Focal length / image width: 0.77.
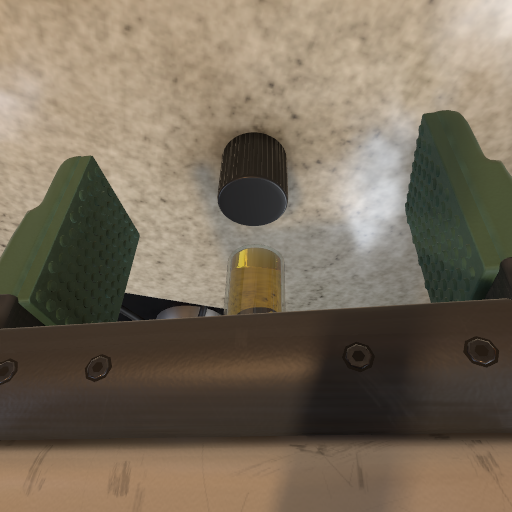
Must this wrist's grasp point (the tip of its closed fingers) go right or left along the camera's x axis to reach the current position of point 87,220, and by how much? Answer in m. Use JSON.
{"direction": "left", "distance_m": 0.049}

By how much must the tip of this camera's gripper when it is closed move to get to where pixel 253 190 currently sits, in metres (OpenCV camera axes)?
(-0.002, -0.009, 0.067)

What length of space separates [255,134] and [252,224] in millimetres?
47

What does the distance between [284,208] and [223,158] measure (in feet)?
0.141

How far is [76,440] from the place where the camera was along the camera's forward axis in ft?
0.210

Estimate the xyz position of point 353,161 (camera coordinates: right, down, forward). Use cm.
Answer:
(5.5, -5.3, 22.5)

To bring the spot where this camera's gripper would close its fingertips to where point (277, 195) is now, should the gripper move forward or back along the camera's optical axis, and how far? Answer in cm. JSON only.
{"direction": "forward", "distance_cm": 7.0}

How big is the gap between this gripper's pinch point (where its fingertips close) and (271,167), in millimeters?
71

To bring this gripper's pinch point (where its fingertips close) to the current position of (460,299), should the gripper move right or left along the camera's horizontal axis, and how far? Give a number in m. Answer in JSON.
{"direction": "right", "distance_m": 0.044}

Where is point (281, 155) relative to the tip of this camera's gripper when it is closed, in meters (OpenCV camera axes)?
(0.013, -0.030, 0.082)

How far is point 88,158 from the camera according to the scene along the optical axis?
0.394ft

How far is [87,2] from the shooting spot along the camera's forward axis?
6.46 inches

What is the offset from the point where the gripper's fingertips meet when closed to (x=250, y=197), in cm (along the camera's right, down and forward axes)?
(-0.3, -0.6, 7.1)

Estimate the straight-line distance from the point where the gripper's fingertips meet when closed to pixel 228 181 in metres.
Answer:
0.067

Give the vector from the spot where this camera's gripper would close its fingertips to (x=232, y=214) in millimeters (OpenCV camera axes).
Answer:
(-13, 2, 81)

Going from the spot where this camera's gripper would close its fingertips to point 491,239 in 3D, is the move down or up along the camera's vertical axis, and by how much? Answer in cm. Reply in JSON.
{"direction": "down", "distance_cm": 2.0}

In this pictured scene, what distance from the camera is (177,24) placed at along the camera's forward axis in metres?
0.170

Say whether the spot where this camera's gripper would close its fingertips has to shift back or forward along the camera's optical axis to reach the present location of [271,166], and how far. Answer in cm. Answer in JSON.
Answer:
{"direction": "forward", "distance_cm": 6.8}

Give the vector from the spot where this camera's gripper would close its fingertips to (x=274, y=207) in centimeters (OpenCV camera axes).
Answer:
(0.9, -0.2, 7.6)

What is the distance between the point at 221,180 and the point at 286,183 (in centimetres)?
3.3
